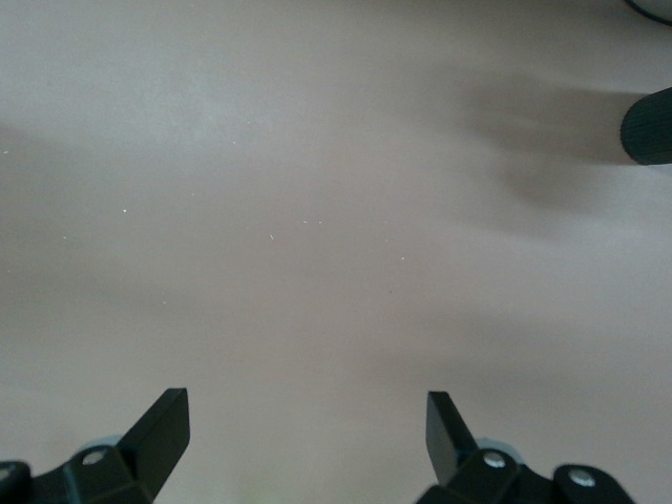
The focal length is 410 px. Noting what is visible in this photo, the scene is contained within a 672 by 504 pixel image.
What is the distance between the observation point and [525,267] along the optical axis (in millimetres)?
588

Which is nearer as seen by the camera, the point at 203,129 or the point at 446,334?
the point at 203,129

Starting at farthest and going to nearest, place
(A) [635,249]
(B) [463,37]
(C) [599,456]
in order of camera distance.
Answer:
(C) [599,456] > (A) [635,249] > (B) [463,37]

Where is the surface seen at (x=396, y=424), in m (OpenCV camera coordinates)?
(0.090, 0.267, 0.632)

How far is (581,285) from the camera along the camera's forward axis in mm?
589

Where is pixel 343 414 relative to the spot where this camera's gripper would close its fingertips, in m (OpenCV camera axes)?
(0.019, 0.191, 0.469)

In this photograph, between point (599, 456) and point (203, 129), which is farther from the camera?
point (599, 456)

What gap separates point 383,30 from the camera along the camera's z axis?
543mm

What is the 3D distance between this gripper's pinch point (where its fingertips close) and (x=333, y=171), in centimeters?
44.6

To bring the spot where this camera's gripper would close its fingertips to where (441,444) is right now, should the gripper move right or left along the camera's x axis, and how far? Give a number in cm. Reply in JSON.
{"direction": "right", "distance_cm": 4.3}

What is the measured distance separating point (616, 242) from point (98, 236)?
0.76m

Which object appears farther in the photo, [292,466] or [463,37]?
[292,466]

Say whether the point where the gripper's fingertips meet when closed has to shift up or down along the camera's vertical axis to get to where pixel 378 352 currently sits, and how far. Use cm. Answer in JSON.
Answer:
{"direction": "down", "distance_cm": 8.9}

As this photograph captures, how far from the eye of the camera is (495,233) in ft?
1.91

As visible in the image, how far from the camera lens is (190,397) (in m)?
0.64

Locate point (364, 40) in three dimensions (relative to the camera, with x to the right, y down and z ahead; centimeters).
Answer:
(3.5, -28.8, 54.5)

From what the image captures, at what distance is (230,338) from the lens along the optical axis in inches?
24.33

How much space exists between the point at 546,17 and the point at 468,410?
568 mm

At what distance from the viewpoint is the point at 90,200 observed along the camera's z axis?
59.0 cm

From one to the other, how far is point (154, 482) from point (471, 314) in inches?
21.28

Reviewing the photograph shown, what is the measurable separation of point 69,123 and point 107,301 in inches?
10.41

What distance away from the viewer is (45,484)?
103mm

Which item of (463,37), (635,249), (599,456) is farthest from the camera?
(599,456)

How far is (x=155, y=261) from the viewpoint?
1.976ft

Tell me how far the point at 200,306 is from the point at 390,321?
0.29m

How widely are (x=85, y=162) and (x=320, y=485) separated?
61.4 cm

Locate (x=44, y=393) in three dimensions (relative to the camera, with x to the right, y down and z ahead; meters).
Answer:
(-0.469, 0.223, 0.642)
